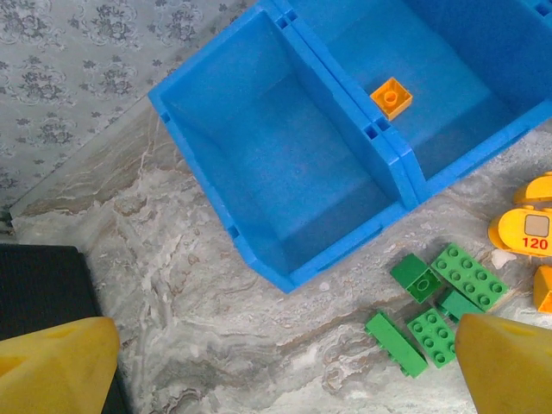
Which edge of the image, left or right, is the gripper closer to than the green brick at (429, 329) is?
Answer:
Left
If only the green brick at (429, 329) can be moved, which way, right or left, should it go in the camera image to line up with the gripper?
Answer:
Left
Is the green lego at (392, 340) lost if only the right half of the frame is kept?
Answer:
No
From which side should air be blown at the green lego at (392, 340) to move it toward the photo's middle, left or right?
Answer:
Right
